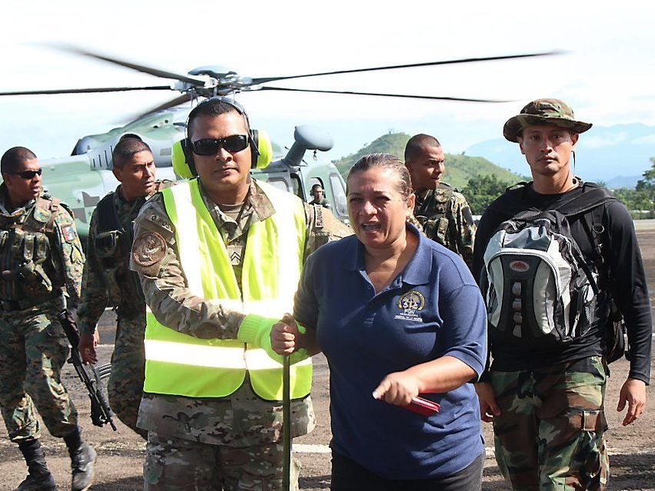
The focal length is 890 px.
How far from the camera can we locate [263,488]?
11.1ft

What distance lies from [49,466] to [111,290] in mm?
1717

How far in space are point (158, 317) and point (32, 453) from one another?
3.10 meters

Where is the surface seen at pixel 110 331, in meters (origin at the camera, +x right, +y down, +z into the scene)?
(-3.07, 1.21, 12.64)

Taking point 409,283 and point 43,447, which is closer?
point 409,283

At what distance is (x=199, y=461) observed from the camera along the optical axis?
131 inches

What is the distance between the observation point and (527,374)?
3.72 meters

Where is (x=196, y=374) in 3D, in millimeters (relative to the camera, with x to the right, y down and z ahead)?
(-489, 482, 3337)

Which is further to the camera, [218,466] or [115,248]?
[115,248]

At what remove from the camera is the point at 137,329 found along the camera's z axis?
17.3 feet

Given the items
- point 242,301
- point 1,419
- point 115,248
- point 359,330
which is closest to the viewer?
point 359,330

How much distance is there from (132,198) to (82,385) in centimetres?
392

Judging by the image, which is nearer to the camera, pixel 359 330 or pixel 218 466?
pixel 359 330

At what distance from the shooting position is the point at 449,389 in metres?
2.69

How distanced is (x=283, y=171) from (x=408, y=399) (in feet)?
46.4

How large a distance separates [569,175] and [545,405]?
1007 millimetres

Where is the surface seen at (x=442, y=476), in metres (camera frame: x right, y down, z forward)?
(0.36, 0.73, 2.79)

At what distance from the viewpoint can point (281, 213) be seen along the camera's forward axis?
3.54 meters

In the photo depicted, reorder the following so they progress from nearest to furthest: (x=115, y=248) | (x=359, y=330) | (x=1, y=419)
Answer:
(x=359, y=330) < (x=115, y=248) < (x=1, y=419)

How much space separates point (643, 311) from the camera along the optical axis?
371 centimetres

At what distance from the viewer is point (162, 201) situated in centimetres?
345

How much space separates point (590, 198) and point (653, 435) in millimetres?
3174

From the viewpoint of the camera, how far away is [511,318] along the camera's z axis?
365 centimetres
